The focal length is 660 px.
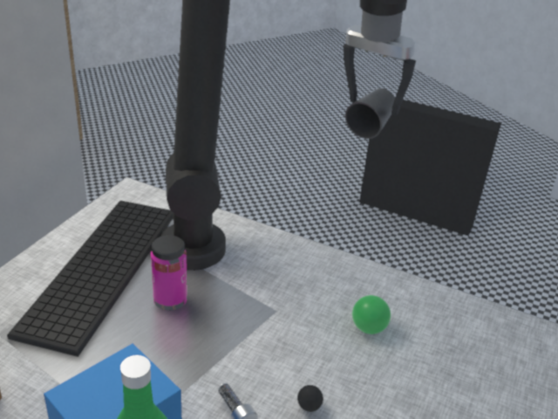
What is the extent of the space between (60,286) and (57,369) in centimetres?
18.7

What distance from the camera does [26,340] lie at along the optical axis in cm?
107.8

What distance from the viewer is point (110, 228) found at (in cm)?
134.2

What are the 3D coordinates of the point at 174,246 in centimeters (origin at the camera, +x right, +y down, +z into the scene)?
(-17.8, 6.3, 112.0)

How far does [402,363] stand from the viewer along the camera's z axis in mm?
1109

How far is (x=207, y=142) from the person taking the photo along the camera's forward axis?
1155mm

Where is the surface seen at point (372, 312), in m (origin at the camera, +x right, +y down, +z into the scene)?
(0.158, 0.173, 1.122)

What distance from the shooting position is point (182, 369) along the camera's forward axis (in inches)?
41.89

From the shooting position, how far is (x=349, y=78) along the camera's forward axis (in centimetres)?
119.3

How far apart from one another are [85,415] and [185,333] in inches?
11.54

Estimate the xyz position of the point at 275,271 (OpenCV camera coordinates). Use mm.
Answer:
(-6, 120, 1289)

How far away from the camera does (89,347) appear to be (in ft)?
3.573

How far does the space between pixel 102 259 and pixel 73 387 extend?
39.2 centimetres

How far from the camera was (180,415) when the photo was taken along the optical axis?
935mm

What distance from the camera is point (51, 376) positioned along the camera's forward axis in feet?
3.390

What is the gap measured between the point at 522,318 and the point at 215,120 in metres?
0.661
